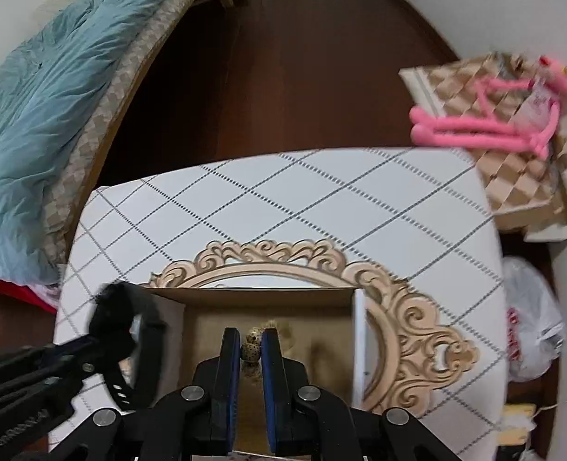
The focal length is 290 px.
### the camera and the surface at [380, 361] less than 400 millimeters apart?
Yes.

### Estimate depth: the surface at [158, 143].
1059 millimeters.

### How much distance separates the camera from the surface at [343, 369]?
215 millimeters.

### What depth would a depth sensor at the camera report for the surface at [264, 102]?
1013 millimeters.

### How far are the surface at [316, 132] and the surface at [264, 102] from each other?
268 millimeters.

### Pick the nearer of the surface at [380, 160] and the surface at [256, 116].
The surface at [380, 160].

